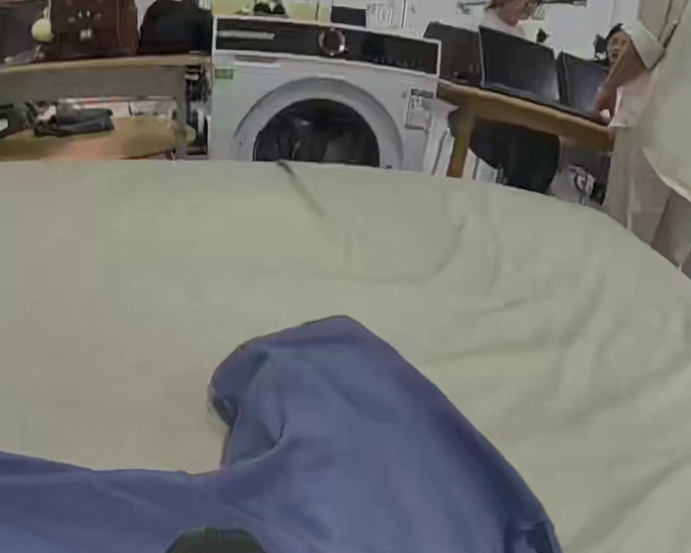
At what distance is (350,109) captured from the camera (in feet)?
3.940

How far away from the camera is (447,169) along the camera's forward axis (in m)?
1.370

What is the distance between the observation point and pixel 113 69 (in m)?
1.055

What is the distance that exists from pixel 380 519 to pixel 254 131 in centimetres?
111.3

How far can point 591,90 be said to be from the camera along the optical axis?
1558mm

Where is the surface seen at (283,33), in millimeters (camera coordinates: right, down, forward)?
(-122, -607, 1073)

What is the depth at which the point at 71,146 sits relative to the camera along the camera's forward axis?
4.410ft

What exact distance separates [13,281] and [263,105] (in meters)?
0.916

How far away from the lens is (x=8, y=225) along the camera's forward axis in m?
0.459

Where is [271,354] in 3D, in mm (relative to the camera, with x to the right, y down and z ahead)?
(-47, 50, 295)

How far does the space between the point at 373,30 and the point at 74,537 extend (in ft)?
4.017

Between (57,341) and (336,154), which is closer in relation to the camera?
(57,341)

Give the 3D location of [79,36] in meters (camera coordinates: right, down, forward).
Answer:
(-0.635, -0.649, 0.976)

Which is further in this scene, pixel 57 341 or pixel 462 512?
pixel 57 341

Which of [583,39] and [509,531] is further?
[583,39]

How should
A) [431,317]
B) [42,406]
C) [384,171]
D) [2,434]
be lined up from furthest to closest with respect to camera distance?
[384,171] > [431,317] > [42,406] > [2,434]

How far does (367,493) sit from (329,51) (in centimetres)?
109.8

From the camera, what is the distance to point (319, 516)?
0.735 ft

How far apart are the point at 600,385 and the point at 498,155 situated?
74.79 inches

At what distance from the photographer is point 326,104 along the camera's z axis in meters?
1.183

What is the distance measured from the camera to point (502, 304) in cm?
47.4

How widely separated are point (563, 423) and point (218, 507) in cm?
26.2

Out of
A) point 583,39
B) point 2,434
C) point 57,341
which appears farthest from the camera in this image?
point 583,39
